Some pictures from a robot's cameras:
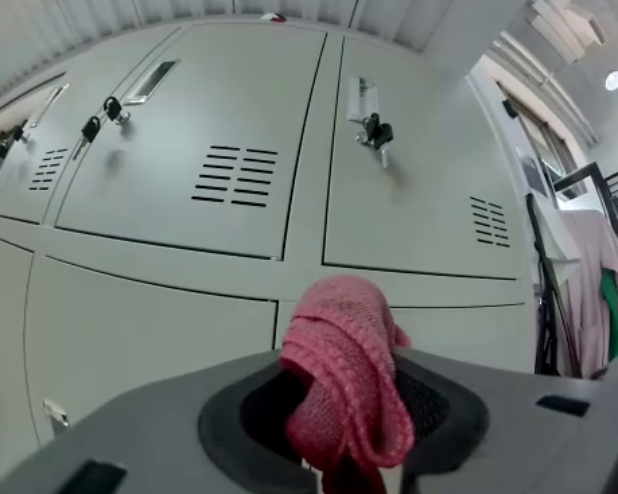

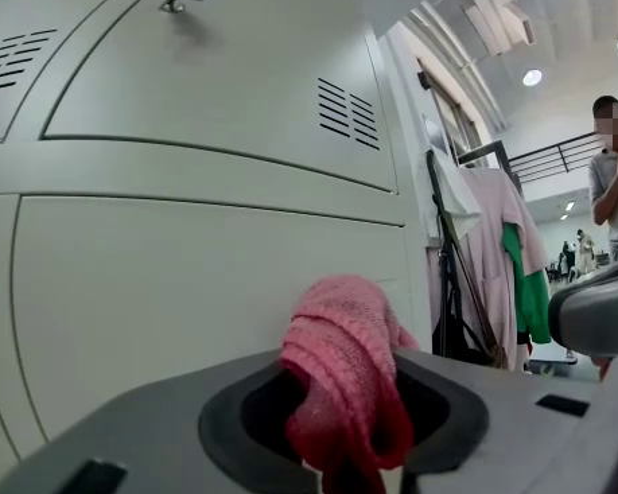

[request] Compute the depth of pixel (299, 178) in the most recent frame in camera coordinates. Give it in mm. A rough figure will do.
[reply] 130 mm
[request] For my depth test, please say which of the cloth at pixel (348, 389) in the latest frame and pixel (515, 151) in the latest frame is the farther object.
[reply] pixel (515, 151) in the latest frame
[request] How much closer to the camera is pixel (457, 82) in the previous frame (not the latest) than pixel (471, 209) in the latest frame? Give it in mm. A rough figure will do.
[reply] 356 mm
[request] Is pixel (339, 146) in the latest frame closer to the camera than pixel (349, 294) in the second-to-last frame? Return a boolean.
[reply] false
